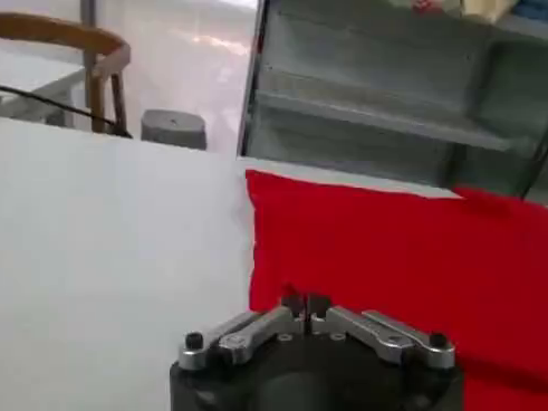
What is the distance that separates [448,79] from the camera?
149.7 centimetres

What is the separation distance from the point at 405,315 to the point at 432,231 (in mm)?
162

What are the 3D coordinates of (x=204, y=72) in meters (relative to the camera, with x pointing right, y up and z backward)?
(-0.309, 0.596, -1.658)

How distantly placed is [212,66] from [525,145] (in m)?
1.270

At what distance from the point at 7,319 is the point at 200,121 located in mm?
1398

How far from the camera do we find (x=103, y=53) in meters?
1.398

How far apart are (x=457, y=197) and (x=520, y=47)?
45.90 inches

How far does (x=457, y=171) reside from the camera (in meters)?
1.577

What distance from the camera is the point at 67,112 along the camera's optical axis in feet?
2.361

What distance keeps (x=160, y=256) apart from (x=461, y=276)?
0.275 metres

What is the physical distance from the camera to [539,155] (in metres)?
1.159

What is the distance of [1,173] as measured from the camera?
0.353 meters

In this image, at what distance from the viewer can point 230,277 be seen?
28.5 centimetres

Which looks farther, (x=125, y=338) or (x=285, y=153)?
(x=285, y=153)

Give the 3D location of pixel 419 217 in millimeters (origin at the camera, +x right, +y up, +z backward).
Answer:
(174, -14, -437)

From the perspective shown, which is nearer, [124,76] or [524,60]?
[524,60]

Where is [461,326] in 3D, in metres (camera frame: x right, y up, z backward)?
(0.147, -0.095, -0.282)

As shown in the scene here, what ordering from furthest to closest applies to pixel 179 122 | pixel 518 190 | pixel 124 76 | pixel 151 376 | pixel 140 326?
pixel 124 76
pixel 179 122
pixel 518 190
pixel 140 326
pixel 151 376

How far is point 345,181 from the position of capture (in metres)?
0.496

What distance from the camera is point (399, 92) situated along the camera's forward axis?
151.2 cm

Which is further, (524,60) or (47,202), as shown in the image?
(524,60)

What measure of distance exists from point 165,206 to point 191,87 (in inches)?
57.50

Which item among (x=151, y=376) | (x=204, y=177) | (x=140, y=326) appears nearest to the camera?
(x=151, y=376)
